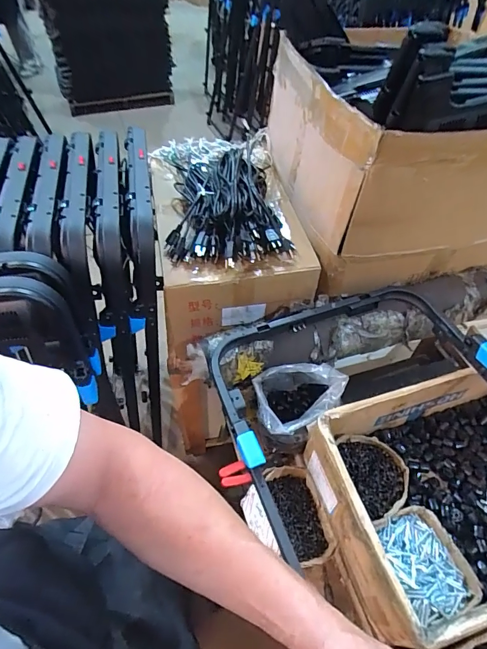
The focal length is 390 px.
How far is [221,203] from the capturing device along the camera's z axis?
0.87 meters

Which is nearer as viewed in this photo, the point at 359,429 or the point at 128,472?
the point at 128,472

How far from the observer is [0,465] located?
279 millimetres

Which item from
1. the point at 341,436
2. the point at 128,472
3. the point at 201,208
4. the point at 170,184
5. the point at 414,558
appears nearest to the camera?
the point at 128,472

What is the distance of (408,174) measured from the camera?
0.68m

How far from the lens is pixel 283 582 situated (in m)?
0.34

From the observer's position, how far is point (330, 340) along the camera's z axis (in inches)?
32.26

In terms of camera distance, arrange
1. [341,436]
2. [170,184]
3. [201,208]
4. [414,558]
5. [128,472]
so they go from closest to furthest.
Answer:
[128,472] → [414,558] → [341,436] → [201,208] → [170,184]

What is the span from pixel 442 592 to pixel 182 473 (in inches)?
20.63

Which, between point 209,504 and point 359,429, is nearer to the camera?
point 209,504

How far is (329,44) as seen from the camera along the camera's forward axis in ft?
2.96

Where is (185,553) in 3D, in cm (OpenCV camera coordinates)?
(-5.4, 21.3, 36.1)

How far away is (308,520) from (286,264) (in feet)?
1.73

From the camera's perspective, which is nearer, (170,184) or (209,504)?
(209,504)

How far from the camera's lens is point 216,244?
32.86 inches

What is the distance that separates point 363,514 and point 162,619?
33.8cm

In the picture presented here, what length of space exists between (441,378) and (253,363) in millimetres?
368

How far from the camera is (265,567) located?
0.35 m

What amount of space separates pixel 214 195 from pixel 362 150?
1.163ft

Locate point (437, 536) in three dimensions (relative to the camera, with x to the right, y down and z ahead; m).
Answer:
(0.339, 0.371, 0.680)

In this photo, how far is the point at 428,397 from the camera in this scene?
2.589 ft

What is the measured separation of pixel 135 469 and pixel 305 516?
50.4cm

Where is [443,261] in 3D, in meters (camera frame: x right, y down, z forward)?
(0.460, -0.144, 0.894)
